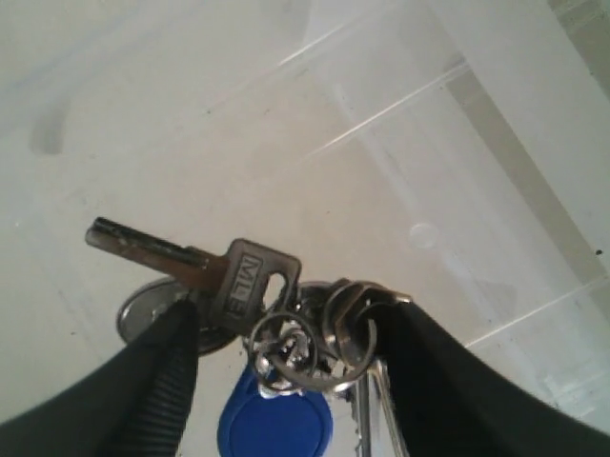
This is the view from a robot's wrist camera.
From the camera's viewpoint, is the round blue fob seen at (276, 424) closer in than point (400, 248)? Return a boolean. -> True
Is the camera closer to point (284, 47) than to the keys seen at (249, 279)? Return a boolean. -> False
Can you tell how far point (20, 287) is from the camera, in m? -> 0.26 metres
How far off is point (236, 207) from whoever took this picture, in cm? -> 27 centimetres
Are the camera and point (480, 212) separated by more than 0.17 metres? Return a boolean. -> True
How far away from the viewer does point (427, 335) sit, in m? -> 0.10 metres
